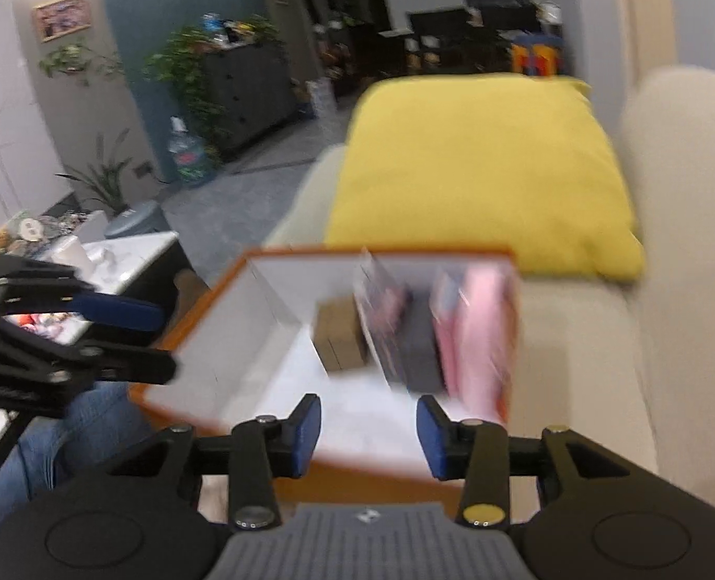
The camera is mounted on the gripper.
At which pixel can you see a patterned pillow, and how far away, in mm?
I don't see the patterned pillow anywhere in the frame.
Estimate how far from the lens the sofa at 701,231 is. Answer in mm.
Somewhere near 264 millimetres.
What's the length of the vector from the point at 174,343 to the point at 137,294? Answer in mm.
Just about 604 millimetres.
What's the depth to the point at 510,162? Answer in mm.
The depth is 466 millimetres.
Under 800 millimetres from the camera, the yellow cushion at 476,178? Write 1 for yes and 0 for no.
1
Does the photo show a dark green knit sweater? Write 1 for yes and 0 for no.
0
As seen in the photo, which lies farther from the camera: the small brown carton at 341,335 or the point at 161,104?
The point at 161,104 is deeper.
